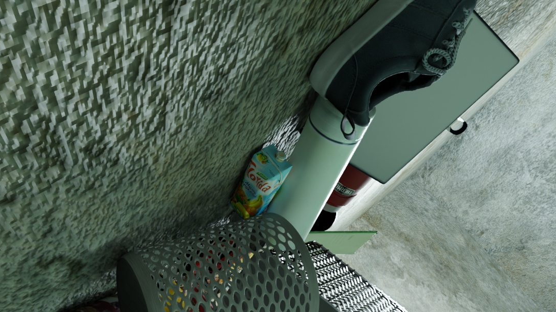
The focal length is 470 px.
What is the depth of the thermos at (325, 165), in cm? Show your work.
Opposite edges: (357, 125), (306, 240)
Actual span parallel to the image plane ≈ 15.4 cm
Apparent span = √((357 - 306)² + (240 - 125)²) = 126 px
Depth = focal length · actual span / apparent span = 470 · 15.4 / 126 = 57.4 cm
